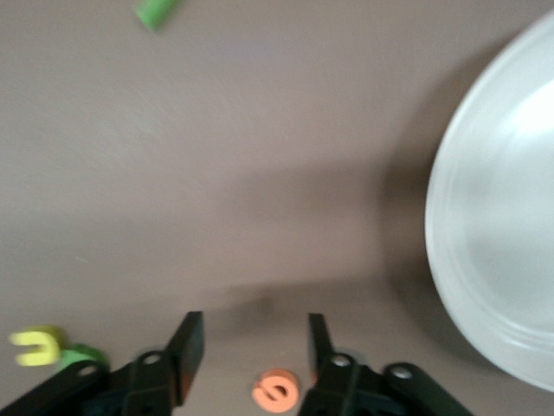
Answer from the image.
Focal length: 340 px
[request] Which is the closer of the two, the spot at (192,74) or the spot at (399,380)?
[reply] The spot at (399,380)
[request] Estimate depth: the spot at (147,179). In m, please.
[reply] 0.194 meters
[request] The spot at (446,249) and the spot at (30,230): which one is nearer to the camera?
[reply] The spot at (446,249)
[request] If I drew a straight line from the spot at (147,179) to the spot at (285,159), how long would it be in m?
[reply] 0.081 meters
[request] I need to know which is nearer the camera, the spot at (285,159) or the spot at (380,378).
[reply] The spot at (380,378)
[request] Using depth, how far is the spot at (399,380) from the spot at (30,230) in m?
[reply] 0.219 meters
[request] How far is the spot at (192,74) to the spot at (380,378) in m?
[reply] 0.170 meters
